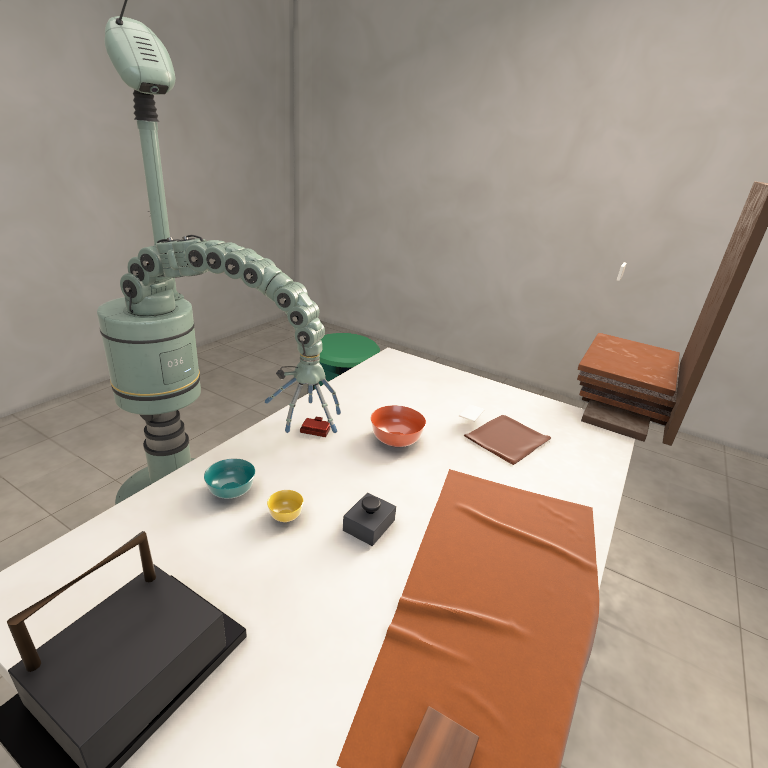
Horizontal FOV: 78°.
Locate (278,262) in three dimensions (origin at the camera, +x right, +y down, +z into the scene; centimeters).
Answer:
(-95.9, -110.5, 432.3)

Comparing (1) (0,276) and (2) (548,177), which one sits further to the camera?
(2) (548,177)

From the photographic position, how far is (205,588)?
3.318 feet

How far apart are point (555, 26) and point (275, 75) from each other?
2.054 m

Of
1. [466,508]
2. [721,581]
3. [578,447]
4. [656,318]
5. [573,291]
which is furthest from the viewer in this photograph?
[573,291]

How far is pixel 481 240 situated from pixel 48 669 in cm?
338.6

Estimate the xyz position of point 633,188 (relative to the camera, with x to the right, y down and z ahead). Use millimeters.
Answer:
(1525, -1195, 2906)

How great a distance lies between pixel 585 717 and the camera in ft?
5.091

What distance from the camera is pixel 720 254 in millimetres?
2800

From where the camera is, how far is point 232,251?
1.357 m

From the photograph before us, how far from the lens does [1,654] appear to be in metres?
0.856

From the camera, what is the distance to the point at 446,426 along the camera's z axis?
166.9 cm

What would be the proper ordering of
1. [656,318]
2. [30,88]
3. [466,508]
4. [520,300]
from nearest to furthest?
[466,508], [30,88], [656,318], [520,300]

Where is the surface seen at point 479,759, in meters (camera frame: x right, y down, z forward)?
(0.155, 0.609, 0.771)

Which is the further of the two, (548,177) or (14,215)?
(548,177)

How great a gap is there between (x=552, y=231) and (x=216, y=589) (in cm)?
305.9

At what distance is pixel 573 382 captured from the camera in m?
3.527

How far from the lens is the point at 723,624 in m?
1.913

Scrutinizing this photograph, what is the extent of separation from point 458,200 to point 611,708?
3093 mm

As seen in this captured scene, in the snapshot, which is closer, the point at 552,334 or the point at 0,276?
the point at 0,276

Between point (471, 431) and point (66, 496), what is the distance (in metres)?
1.926

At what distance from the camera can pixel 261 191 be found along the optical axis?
3898 millimetres

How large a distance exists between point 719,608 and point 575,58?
3.003m
